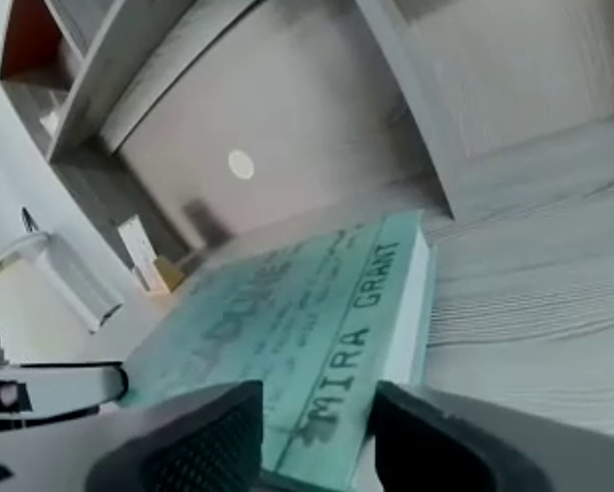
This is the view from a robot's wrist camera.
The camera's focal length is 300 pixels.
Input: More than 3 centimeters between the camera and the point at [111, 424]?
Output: yes
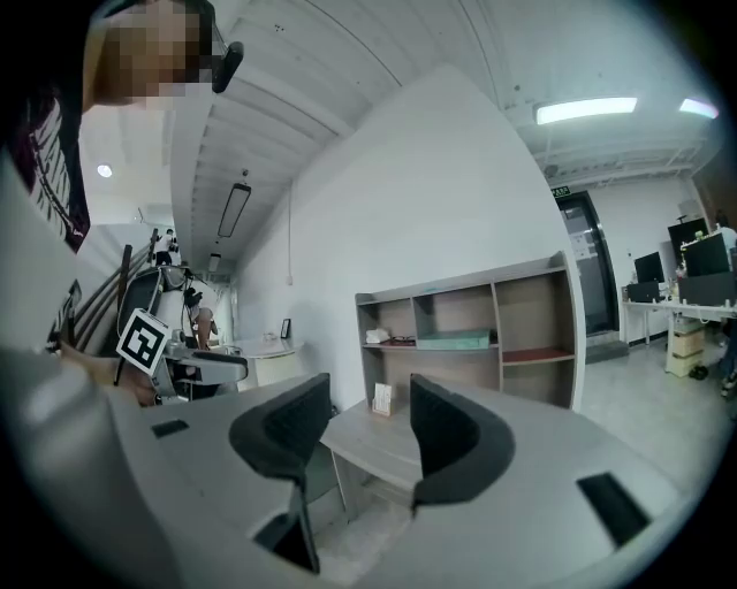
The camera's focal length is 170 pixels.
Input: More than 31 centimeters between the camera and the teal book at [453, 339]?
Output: yes
